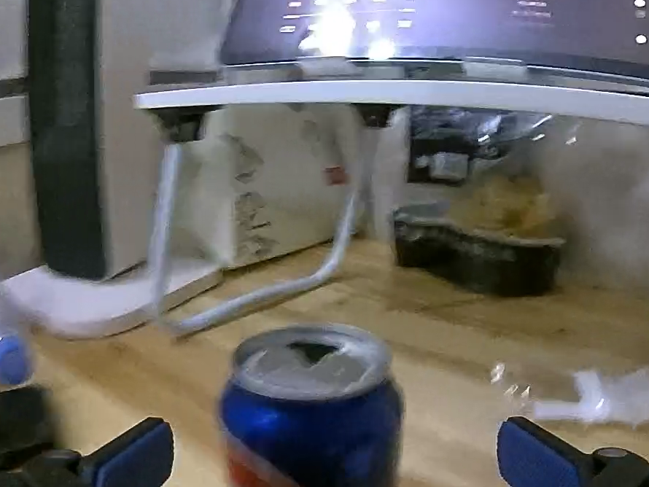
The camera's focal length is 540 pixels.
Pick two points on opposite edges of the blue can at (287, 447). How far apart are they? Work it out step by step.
True size ~ 5.7 cm
Opposite edges: (227, 447), (399, 447)
Size in pixels = 399 - 227 = 172 px
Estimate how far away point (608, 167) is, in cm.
53.0
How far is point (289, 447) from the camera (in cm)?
16.0
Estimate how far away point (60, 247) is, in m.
0.521
